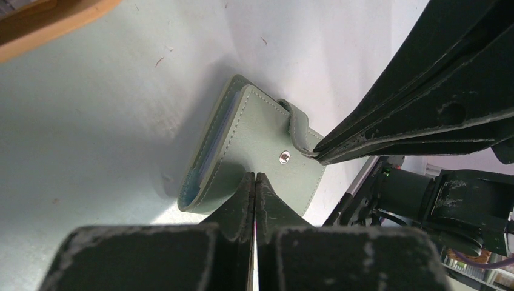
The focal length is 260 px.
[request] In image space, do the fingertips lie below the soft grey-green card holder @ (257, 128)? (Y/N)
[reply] Y
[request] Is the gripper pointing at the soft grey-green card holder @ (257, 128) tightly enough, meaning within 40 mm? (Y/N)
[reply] Y
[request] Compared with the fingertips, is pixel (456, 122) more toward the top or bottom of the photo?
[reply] top
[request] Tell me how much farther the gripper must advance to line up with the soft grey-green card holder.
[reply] roughly 17 mm
